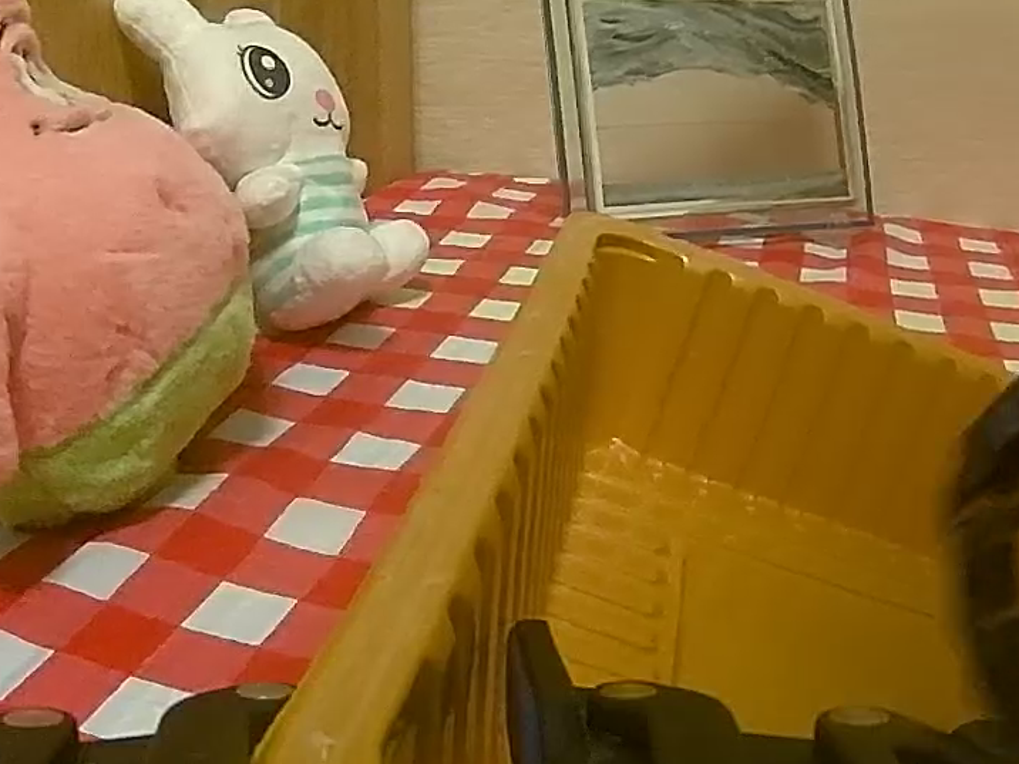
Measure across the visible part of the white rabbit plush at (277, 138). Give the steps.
Physical size ≈ 15.4 cm
Endpoints: (222, 21), (356, 304)
Size in the image = sqrt((356 - 222)^2 + (304 - 21)^2) = 313 px
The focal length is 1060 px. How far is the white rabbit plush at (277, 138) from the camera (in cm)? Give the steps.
Distance = focal length * physical size / size in the image = 1060 * 15.4 / 313 = 52.2 cm
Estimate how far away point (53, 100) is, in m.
0.35
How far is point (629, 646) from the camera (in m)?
0.24
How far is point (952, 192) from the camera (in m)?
0.71
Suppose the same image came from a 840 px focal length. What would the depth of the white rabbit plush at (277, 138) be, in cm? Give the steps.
Distance = focal length * physical size / size in the image = 840 * 15.4 / 313 = 41.3 cm
